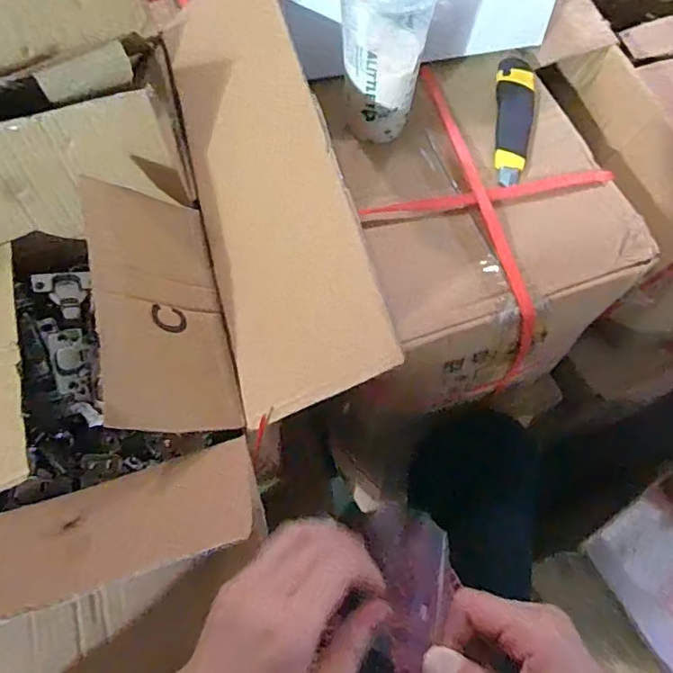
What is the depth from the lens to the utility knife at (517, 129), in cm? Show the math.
Edge pixels: (517, 57), (513, 185)
Physical size parallel to the image plane: about 13.2 cm
Size in pixels = sqrt((517 - 513)^2 + (185 - 57)^2) = 128 px
Focal length: about 540 px
Distance = focal length * physical size / size in pixels = 540 * 13.2 / 128 = 55.7 cm
